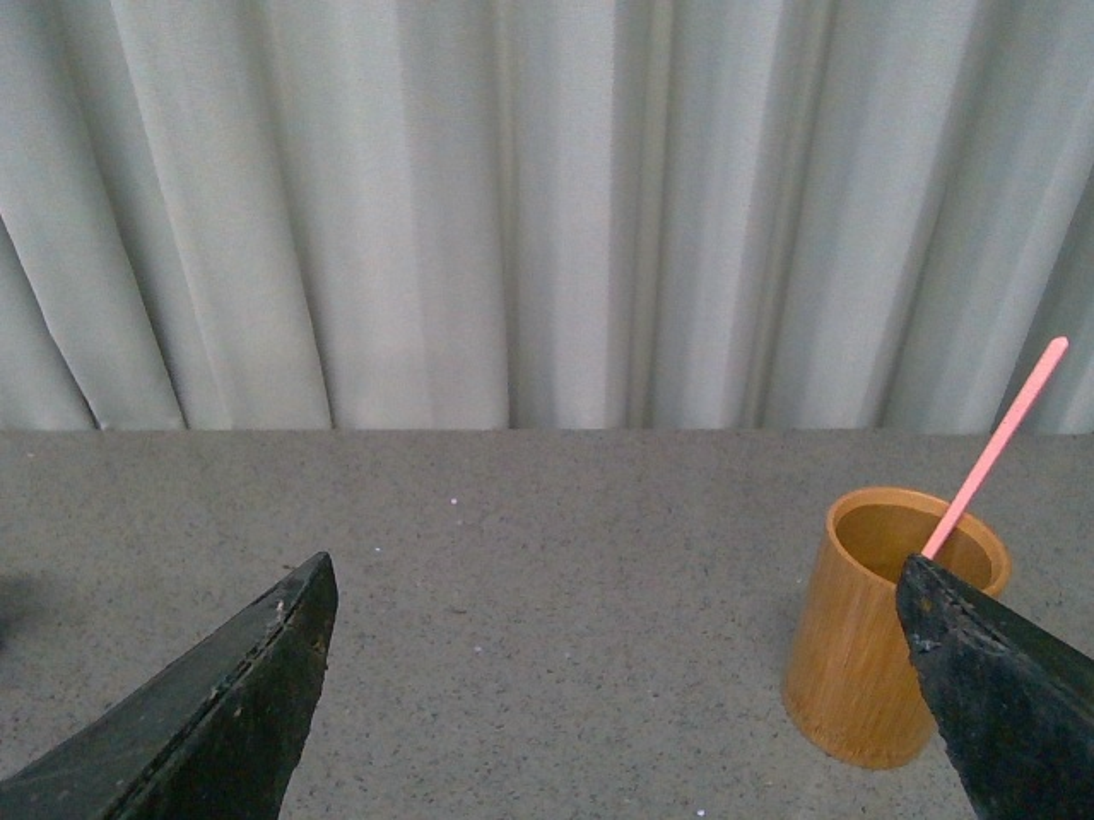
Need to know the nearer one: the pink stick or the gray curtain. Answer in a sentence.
That's the pink stick.
